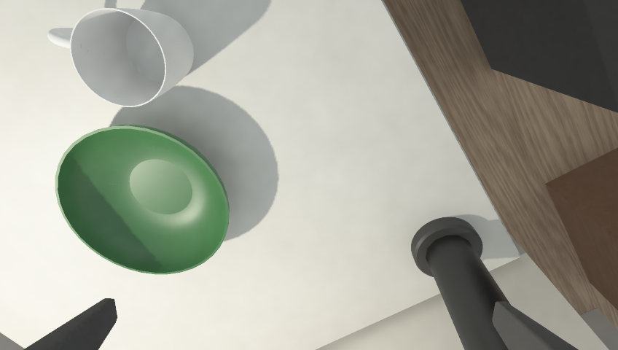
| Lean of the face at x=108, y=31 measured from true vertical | 3° |
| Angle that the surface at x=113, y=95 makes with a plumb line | 0° |
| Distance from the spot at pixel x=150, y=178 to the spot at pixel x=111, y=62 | 15 centimeters |
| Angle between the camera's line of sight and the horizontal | 64° |
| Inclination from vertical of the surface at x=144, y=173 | 90° |
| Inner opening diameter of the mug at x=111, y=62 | 8 centimeters |
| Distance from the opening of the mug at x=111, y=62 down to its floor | 8 centimeters |
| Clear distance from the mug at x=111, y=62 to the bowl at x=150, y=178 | 3 centimeters |
